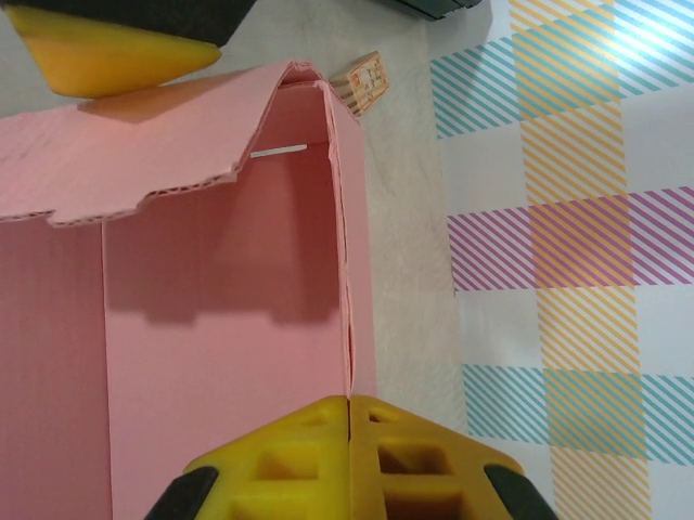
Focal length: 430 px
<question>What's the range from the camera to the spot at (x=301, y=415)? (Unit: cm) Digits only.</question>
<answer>8.1</answer>
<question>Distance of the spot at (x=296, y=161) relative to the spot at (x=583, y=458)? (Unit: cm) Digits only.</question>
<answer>46.7</answer>
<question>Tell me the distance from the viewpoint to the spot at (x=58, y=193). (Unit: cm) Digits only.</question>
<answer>7.5</answer>
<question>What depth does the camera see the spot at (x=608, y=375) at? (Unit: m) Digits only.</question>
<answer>0.415</answer>
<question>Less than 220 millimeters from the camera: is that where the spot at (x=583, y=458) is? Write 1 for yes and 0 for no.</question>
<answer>0</answer>
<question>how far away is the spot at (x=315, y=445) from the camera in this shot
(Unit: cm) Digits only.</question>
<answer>7.0</answer>
